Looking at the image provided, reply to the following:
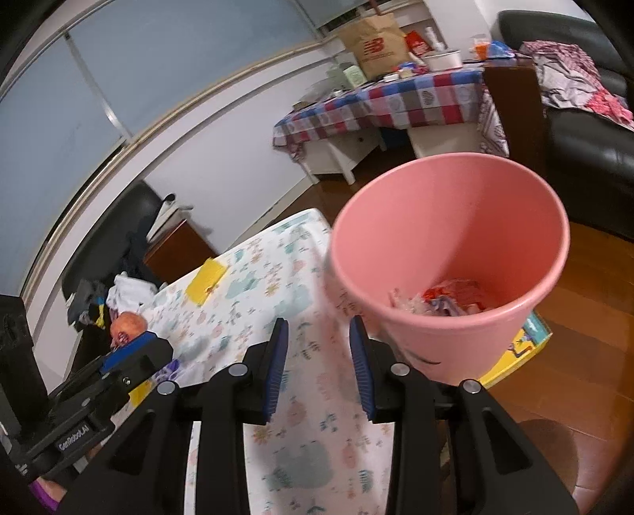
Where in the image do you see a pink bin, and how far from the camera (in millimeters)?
(448,238), 311 millimeters

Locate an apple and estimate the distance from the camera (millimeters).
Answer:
[127, 327], 361 millimeters

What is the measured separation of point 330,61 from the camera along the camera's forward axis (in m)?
1.48

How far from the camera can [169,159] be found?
109.9 centimetres

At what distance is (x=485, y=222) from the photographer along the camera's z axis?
0.26m

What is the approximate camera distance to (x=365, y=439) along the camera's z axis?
0.432 ft

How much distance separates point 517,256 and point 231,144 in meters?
1.50

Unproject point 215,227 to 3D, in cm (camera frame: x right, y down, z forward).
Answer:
(-63.4, -20.8, 140.4)

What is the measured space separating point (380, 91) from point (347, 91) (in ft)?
1.24

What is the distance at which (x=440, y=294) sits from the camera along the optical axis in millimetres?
345

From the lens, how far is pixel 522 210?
184mm

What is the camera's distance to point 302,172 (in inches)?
65.67

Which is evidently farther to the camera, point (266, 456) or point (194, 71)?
point (194, 71)

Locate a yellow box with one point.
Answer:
[519, 353]

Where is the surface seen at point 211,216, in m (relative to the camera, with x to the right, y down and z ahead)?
(-0.651, -0.275, 1.367)

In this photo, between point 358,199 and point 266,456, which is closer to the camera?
point 266,456

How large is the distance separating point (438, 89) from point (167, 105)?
4.398 feet

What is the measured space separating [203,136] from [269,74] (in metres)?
0.61

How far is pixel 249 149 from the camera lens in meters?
1.38

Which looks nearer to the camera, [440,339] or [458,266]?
[440,339]
